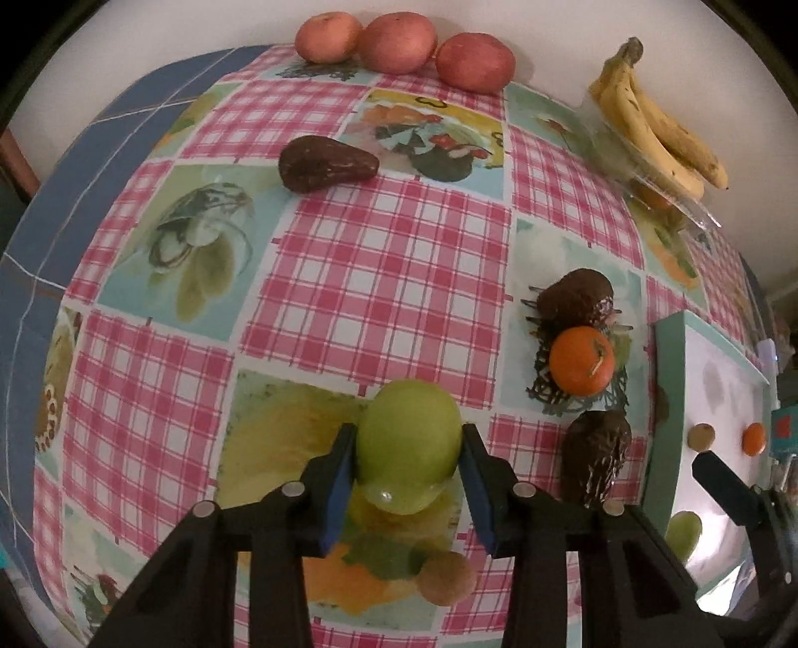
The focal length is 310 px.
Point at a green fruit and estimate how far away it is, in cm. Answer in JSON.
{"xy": [411, 426], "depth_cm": 9.8}
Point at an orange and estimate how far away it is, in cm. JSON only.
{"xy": [580, 358], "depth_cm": 12.6}
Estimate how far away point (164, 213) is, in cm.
13.8
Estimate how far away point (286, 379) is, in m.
0.13
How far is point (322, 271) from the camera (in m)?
0.14
